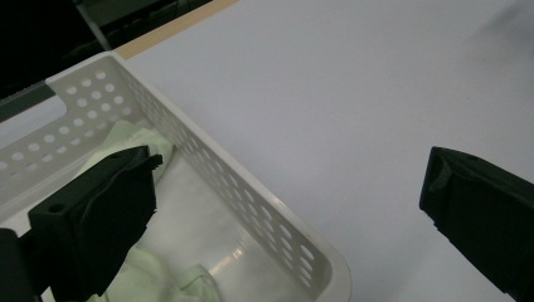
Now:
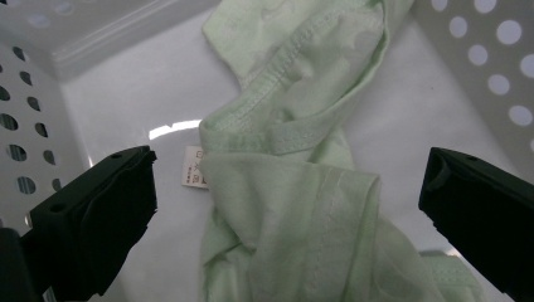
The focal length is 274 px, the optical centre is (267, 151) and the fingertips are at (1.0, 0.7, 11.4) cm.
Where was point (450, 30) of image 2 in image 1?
[200, 158]
